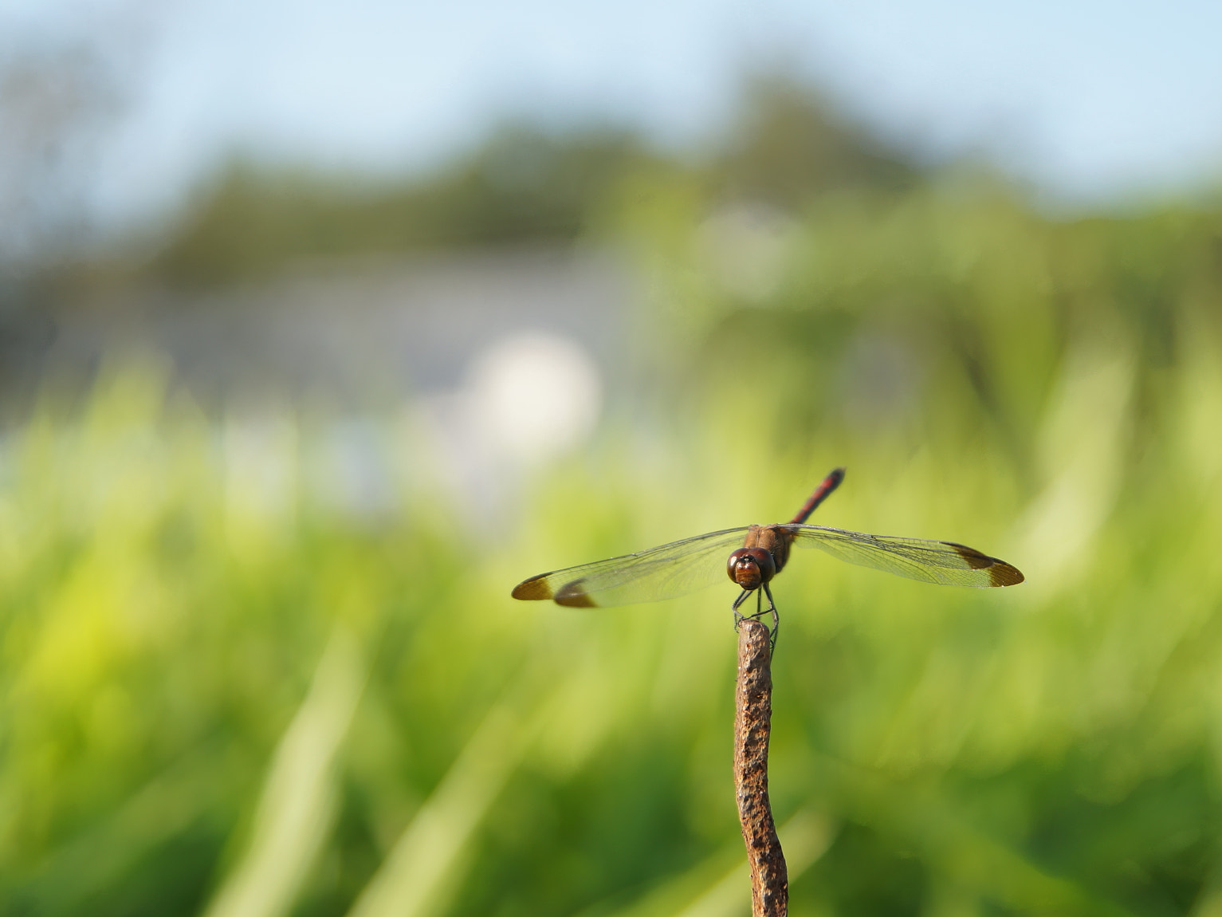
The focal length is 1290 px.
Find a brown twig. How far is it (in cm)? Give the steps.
Location: (756, 769)
Edges: (749, 622), (768, 915)
Span in pixels = √((768 − 749)² + (915 − 622)²) = 294 px
Actual span ≈ 2.9 cm
Distance = focal length × actual span / span in pixels = 1290 × 2.9 / 294 = 12.7 cm
